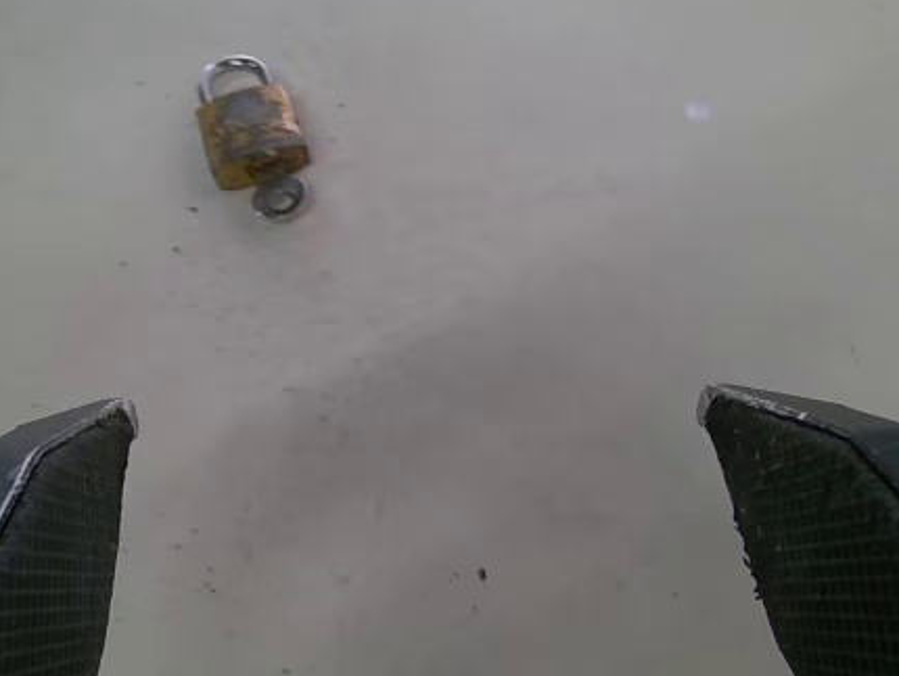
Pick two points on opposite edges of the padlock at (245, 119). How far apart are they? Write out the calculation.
True size ≈ 2.3 cm
Edge pixels: (202, 135), (289, 104)
Apparent size = √((289 − 202)² + (135 − 104)²) = 92 px
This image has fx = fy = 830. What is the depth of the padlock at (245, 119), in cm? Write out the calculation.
Distance = focal length × true size ÷ apparent size = 830 × 2.3 ÷ 92 = 20.7 cm
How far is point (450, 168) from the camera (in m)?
0.204
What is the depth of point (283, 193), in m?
0.206
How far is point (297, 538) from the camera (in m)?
0.156
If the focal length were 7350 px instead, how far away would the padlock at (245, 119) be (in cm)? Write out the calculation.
Distance = focal length × true size ÷ apparent size = 7350 × 2.3 ÷ 92 = 183.8 cm
